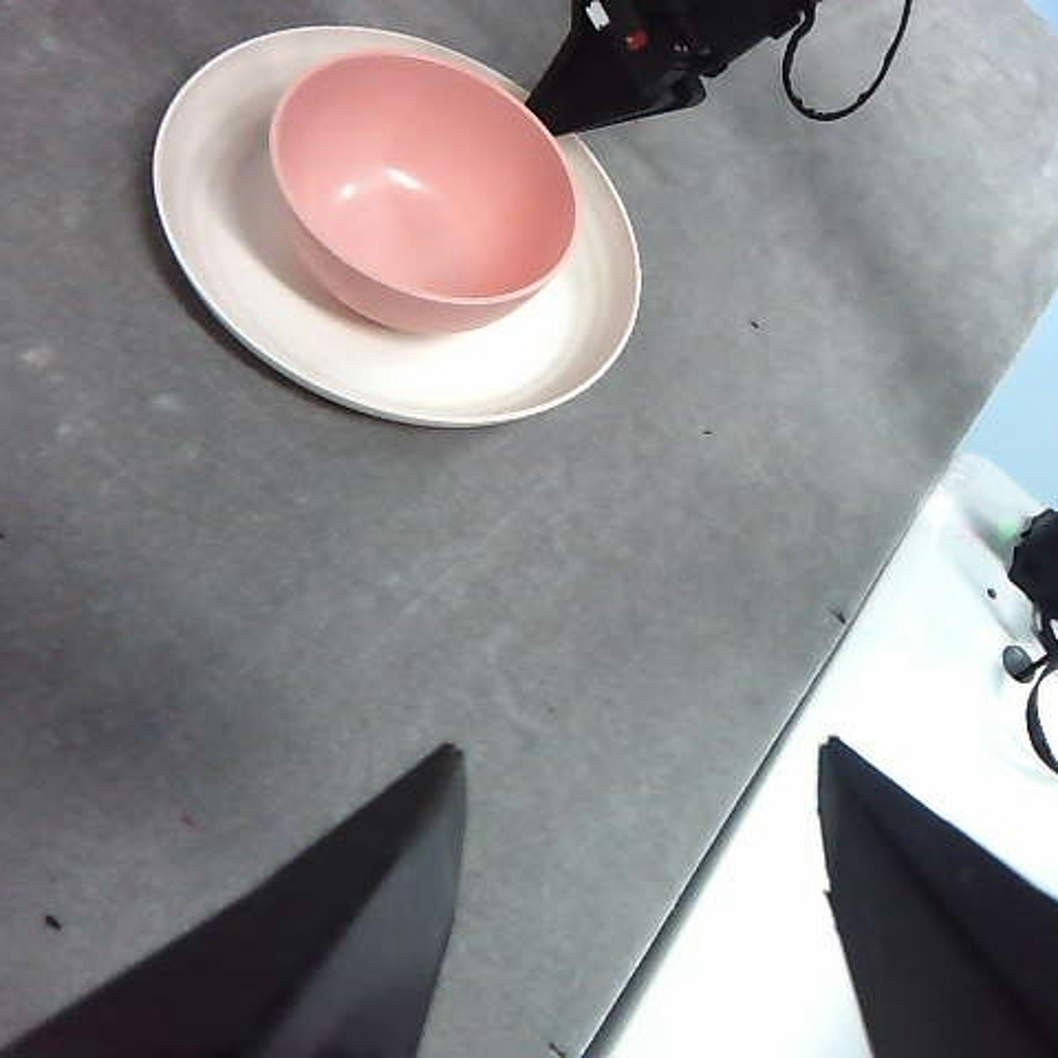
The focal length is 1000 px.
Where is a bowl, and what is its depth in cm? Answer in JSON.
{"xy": [424, 186], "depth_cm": 45.2}
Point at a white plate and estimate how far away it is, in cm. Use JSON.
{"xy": [536, 358], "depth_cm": 44.9}
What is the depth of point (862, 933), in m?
0.103
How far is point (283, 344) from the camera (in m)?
0.391
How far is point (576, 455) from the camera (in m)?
0.441
